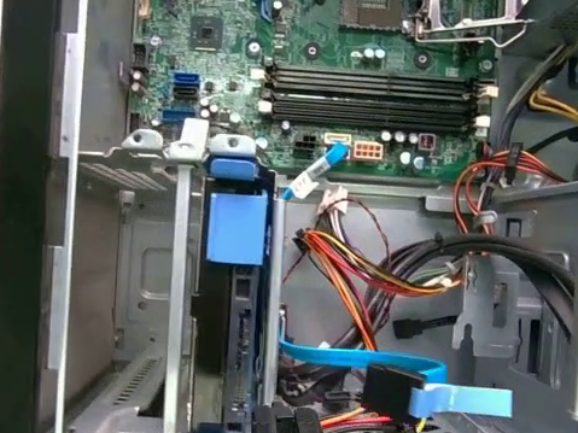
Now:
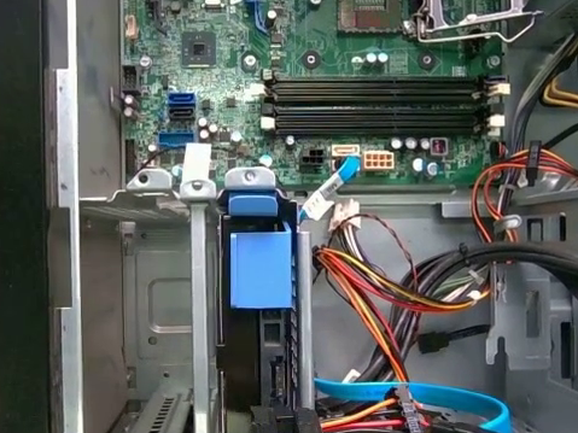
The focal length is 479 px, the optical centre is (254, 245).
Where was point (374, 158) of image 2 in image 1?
[364, 148]
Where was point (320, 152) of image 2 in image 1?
[313, 138]
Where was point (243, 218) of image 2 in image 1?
[224, 181]
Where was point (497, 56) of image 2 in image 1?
[490, 60]
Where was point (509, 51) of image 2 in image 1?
[503, 57]
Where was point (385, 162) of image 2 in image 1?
[374, 152]
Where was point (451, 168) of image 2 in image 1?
[438, 164]
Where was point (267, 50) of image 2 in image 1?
[271, 38]
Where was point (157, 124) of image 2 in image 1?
[162, 101]
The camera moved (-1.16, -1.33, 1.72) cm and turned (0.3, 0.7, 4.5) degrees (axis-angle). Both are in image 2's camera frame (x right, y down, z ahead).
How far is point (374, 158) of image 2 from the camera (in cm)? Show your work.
In image 1: (364, 148)
Lens distortion: small
With the camera's turn undone = (364, 148) rotated by (-0.3, -0.7, -4.5) degrees = (350, 143)
Shift in x = 350 - 374 = -24 px
Pixels from centre = 350 - 254 = 96 px
Depth = (focal length * move right - pixels from centre * move ahead) / shift = (479 * (-1.16) - 96 * 1.72) / (-24) = (-555.64 - 165.12) / (-24) = -720.76 / (-24) = 30.0 cm
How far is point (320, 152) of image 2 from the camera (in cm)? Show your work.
In image 1: (313, 138)
Lens distortion: small
With the camera's turn undone = (313, 138) rotated by (-0.3, -0.7, -4.5) degrees = (299, 137)
Shift in x = 299 - 320 = -21 px
Pixels from centre = 299 - 254 = 45 px
Depth = (focal length * move right - pixels from centre * move ahead) / shift = (479 * (-1.16) - 45 * 1.72) / (-21) = (-555.64 - 77.4) / (-21) = -633.04 / (-21) = 30.1 cm
